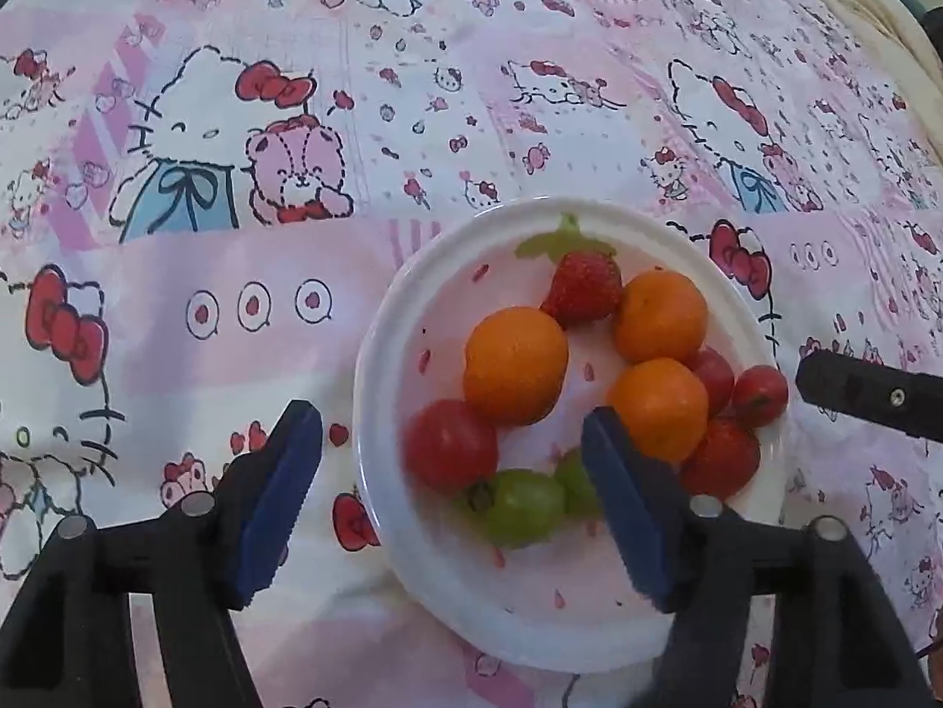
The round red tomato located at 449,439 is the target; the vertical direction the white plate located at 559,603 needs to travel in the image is up.
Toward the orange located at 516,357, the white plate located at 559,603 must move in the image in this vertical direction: up.
